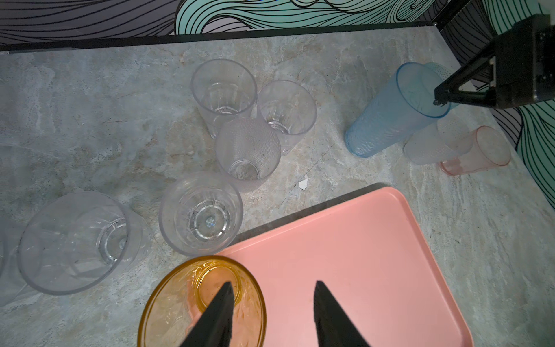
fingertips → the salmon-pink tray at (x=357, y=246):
26.8 cm
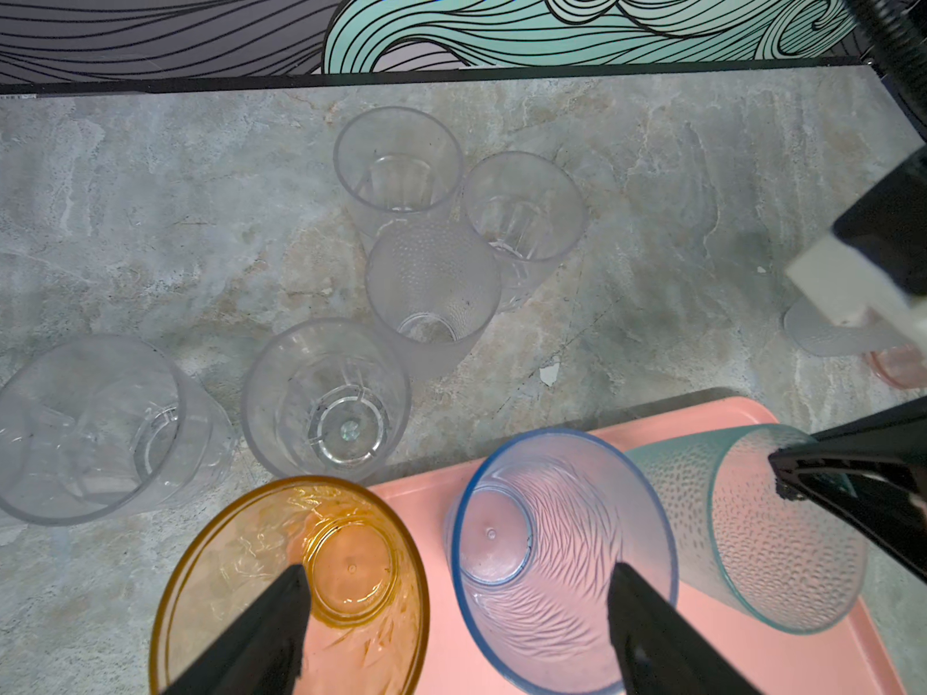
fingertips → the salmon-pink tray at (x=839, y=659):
35.1 cm
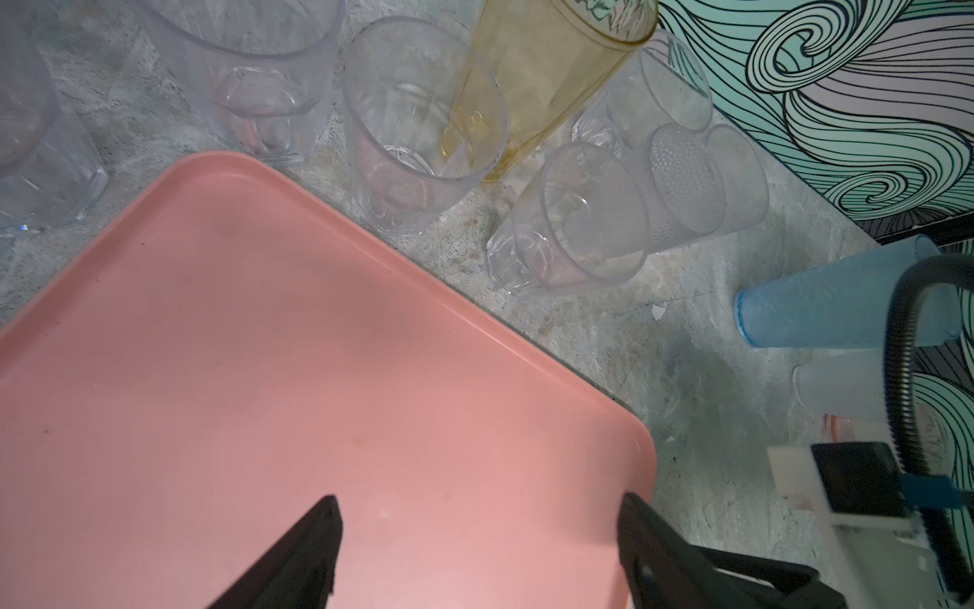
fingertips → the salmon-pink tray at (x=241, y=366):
16.3 cm
